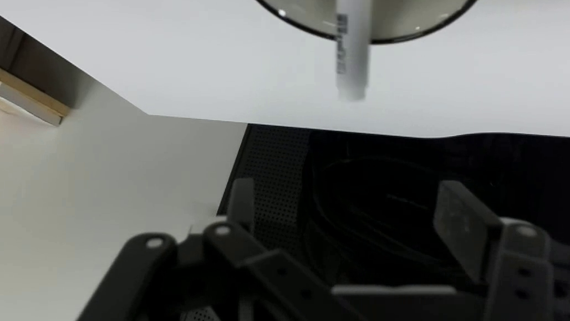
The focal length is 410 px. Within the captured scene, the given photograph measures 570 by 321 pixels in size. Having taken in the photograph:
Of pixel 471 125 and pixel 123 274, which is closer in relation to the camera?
pixel 123 274

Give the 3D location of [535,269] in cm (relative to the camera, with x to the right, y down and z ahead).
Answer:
(5.8, 2.5, 9.7)

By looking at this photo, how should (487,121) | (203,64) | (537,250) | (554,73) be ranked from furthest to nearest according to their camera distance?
(203,64) → (487,121) → (554,73) → (537,250)

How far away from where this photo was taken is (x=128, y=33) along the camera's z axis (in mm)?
431

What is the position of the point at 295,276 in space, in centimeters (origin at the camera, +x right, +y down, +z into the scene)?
(0.2, 2.6, 9.3)

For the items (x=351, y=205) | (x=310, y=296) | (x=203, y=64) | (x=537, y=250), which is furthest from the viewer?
(x=351, y=205)

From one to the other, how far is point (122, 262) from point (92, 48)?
470 millimetres

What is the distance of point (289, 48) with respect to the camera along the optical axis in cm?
37.5

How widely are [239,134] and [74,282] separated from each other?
56.3 cm

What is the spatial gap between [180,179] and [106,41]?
584 millimetres

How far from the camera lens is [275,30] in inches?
13.92

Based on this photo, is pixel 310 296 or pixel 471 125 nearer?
pixel 310 296

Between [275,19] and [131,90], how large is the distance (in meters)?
0.345

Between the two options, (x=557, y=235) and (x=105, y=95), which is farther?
(x=105, y=95)

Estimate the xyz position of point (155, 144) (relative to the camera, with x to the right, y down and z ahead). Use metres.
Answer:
(-0.348, -0.043, 1.080)

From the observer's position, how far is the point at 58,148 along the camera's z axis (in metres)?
1.194

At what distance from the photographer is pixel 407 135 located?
1.594 feet

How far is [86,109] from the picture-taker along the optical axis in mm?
1213

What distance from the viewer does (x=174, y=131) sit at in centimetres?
107.4

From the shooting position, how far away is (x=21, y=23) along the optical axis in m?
0.483

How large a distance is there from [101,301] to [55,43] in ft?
1.725

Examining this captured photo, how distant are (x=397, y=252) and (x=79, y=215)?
0.879m

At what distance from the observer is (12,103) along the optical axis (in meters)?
1.087
